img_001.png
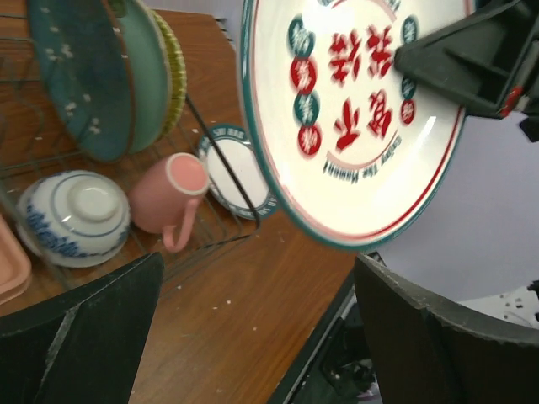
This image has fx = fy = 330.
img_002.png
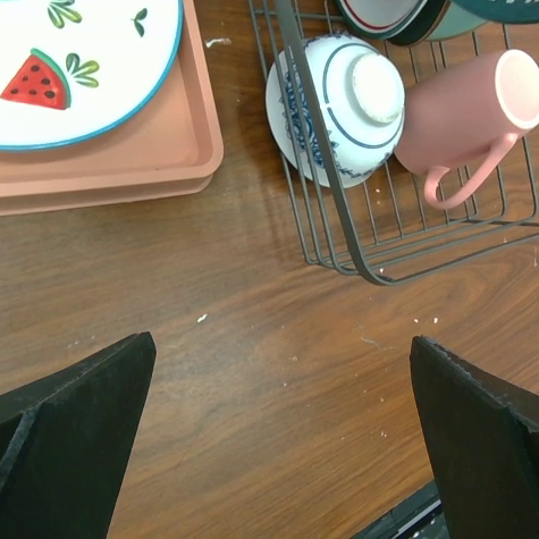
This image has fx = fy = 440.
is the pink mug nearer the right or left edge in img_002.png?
right
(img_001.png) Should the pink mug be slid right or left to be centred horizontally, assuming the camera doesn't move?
right
